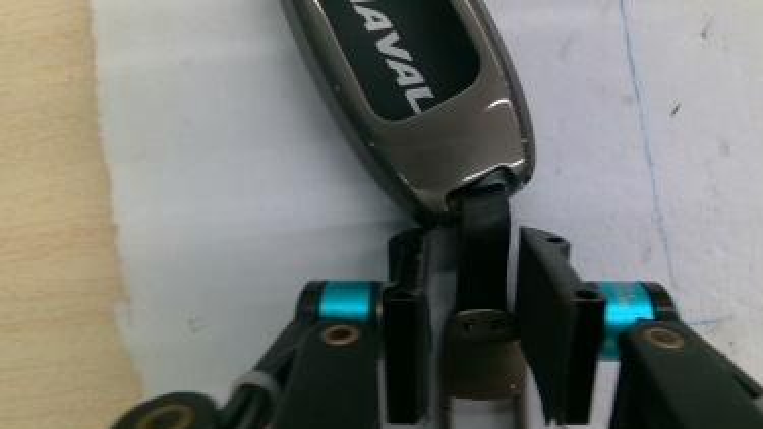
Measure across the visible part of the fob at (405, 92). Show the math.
Real size ≈ 4.0 cm
Edges: (339, 122), (502, 50)
Size in the image = √((502 − 339)² + (122 − 50)²) = 178 px
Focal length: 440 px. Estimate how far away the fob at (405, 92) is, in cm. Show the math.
Depth = focal length × real size ÷ size in the image = 440 × 4.0 ÷ 178 = 9.9 cm
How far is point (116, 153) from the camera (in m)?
0.112
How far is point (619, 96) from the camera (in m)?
0.112
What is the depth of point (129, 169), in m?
0.112
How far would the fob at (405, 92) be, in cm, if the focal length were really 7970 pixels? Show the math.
Depth = focal length × real size ÷ size in the image = 7970 × 4.0 ÷ 178 = 179.1 cm
